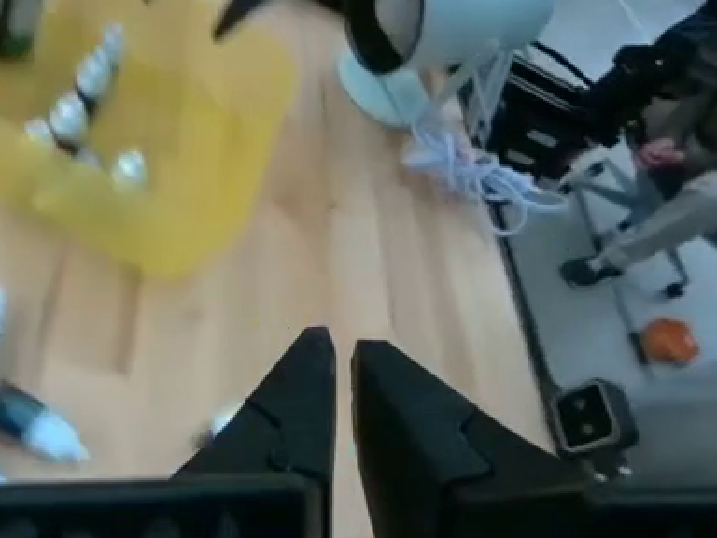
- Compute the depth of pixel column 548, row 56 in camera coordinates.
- ~829 mm
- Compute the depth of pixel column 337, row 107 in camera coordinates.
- ~537 mm
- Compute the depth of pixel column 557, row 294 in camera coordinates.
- ~2271 mm
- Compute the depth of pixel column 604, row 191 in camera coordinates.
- ~2702 mm
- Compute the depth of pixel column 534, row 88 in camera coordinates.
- ~768 mm
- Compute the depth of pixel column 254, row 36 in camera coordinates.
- ~412 mm
